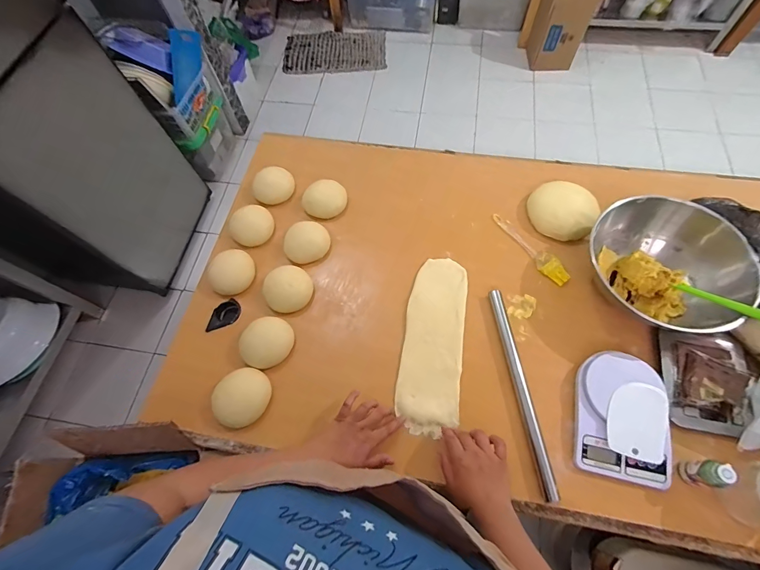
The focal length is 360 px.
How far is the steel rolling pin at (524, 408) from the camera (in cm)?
63.1
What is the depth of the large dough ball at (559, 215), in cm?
77.8
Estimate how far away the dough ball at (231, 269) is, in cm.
75.3
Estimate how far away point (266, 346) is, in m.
0.672
